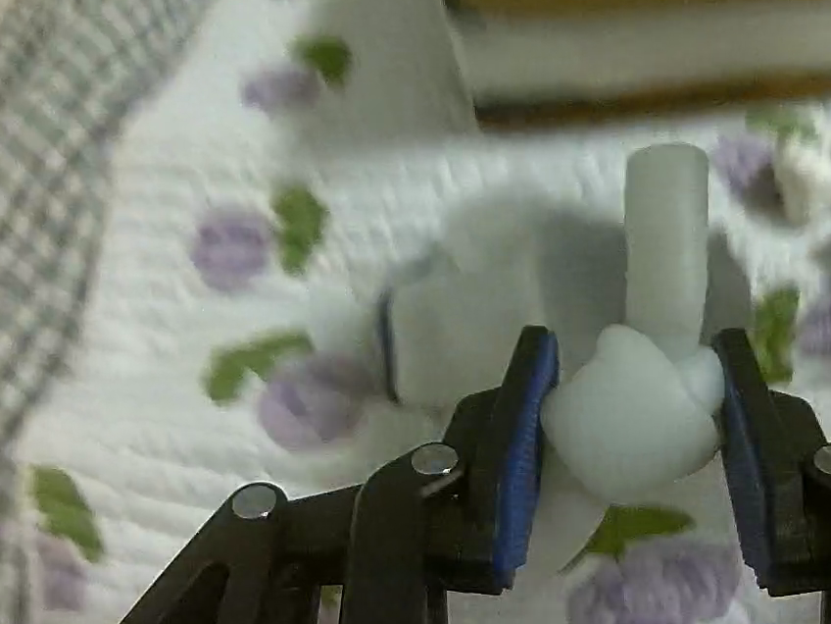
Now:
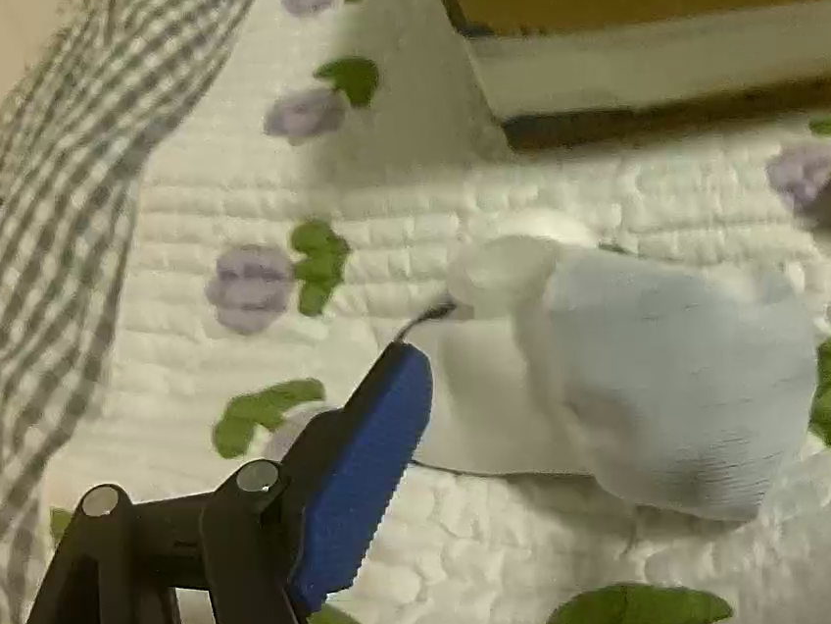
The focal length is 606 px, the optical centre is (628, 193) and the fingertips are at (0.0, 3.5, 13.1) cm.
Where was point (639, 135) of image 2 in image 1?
[595, 120]
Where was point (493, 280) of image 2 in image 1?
[469, 244]
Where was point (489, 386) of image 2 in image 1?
[467, 336]
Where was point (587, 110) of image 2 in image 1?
[553, 97]
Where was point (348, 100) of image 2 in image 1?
[323, 77]
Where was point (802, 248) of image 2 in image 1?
[737, 223]
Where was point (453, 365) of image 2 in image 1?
[431, 320]
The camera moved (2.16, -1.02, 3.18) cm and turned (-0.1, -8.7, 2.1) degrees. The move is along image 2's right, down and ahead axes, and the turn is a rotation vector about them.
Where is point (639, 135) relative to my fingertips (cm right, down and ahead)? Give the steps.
Same point in image 1: (595, 120)
Lens distortion: small
With the camera's turn undone = (595, 120) rotated by (0.1, 8.7, -2.1) degrees = (685, 118)
Disparity in x = 685 - 639 = 46 px
Pixels from centre = 685 - 628 = 57 px
Depth = (focal length * move right - pixels from centre * move ahead) / disparity = (606 * 2.16 - 57 * 3.18) / 46 = (1308.96 - 181.26) / 46 = 1127.7 / 46 = 24.5 cm
Right of the camera = (x - centre x) * depth / focal length = (639 - 628) * 24.5 / 606 = 0.4 cm
Down from the camera = (y - centre y) * depth / focal length = (135 - 193) * 24.5 / 606 = -2.3 cm
Offset = (right, down, depth) - fingertips = (0.4, -2.3, 24.5) - (0.0, 3.5, 13.1) = (0.4, -5.8, 11.4) cm
Between the fingers? no
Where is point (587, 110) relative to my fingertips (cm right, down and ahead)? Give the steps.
Same point in image 1: (553, 97)
Lens distortion: small
With the camera's turn undone = (553, 97) rotated by (0.1, 8.7, -2.1) degrees = (642, 98)
Disparity in x = 642 - 587 = 55 px
Pixels from centre = 642 - 628 = 14 px
Depth = (focal length * move right - pixels from centre * move ahead) / disparity = (606 * 2.16 - 14 * 3.18) / 55 = (1308.96 - 44.52) / 55 = 1264.44 / 55 = 23.0 cm
Right of the camera = (x - centre x) * depth / focal length = (587 - 628) * 23.0 / 606 = -1.6 cm
Down from the camera = (y - centre y) * depth / focal length = (110 - 193) * 23.0 / 606 = -3.2 cm
Offset = (right, down, depth) - fingertips = (-1.6, -3.2, 23.0) - (0.0, 3.5, 13.1) = (-1.6, -6.7, 9.9) cm
Between the fingers? no
